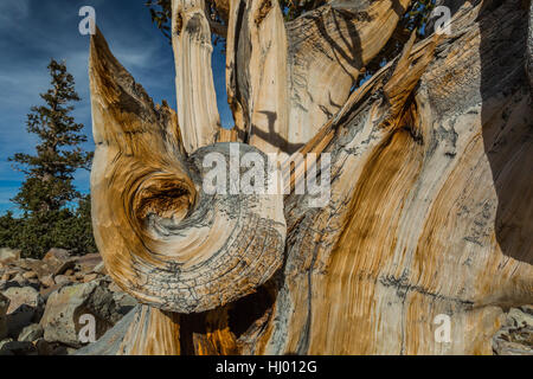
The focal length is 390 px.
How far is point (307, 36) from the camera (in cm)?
197.3
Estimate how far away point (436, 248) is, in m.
1.286
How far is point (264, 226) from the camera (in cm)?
112.8
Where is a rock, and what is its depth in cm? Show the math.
Location: (78, 307)
Edge pixels: (43, 328), (113, 297)
Apparent size = √((113 − 43)² + (328 − 297)²) = 77 px
Physical size ≈ 45.0 cm
Depth = focal length × physical size ÷ apparent size = 390 × 45.0 ÷ 77 = 227.9 cm
